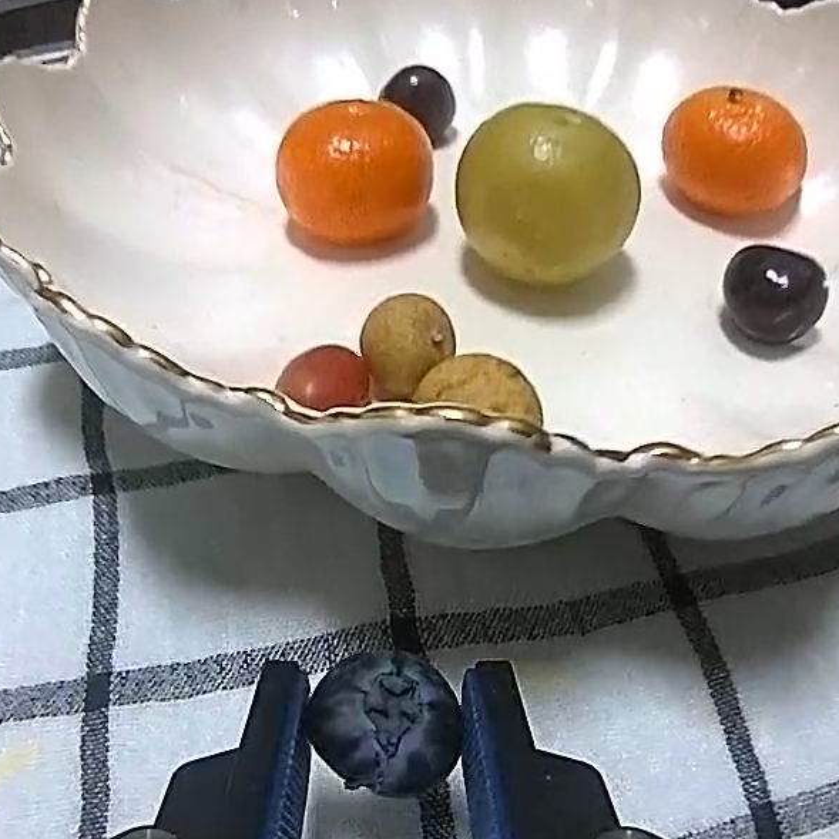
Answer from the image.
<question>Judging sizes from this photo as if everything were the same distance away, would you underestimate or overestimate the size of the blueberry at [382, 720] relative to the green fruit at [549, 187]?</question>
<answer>Overestimate.</answer>
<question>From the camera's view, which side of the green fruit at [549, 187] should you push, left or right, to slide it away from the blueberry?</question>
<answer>Left.</answer>
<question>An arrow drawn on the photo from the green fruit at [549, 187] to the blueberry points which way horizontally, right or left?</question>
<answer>Left.</answer>
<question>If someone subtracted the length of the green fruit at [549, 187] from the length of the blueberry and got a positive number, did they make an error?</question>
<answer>Yes.</answer>
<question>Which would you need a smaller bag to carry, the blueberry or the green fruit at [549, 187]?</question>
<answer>The blueberry.</answer>
